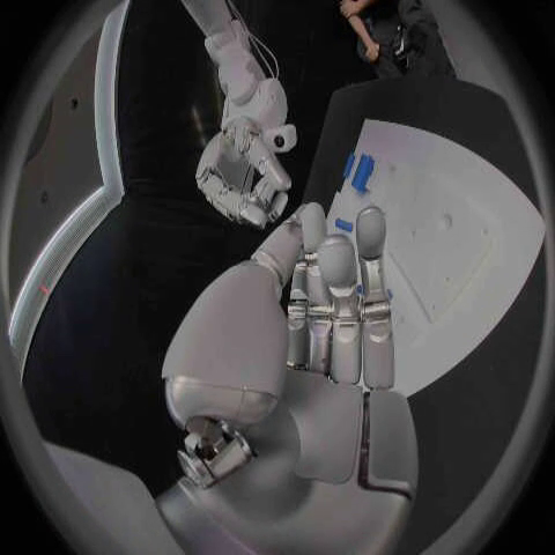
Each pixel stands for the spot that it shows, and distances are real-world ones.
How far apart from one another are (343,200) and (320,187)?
21.1 cm

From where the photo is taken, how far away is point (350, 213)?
319 mm

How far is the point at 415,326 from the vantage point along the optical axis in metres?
0.154

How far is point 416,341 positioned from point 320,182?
52.4 cm

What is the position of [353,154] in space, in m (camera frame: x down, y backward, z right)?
(-0.236, -0.305, 0.175)

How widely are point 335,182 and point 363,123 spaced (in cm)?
16.2

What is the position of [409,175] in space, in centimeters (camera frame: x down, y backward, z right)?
(-12.3, -16.5, 19.4)

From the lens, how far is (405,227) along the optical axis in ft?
0.585

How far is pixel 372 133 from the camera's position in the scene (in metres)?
0.239

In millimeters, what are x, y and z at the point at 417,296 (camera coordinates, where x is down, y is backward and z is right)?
(19, -155, 179)

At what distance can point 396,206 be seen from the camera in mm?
196

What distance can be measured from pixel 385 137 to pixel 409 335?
27.9cm

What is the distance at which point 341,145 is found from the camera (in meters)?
0.378

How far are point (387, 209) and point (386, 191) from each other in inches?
1.07

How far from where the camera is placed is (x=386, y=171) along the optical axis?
0.210 metres

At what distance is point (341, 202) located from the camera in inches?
14.15

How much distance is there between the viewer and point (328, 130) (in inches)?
18.58

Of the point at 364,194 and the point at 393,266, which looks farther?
the point at 364,194
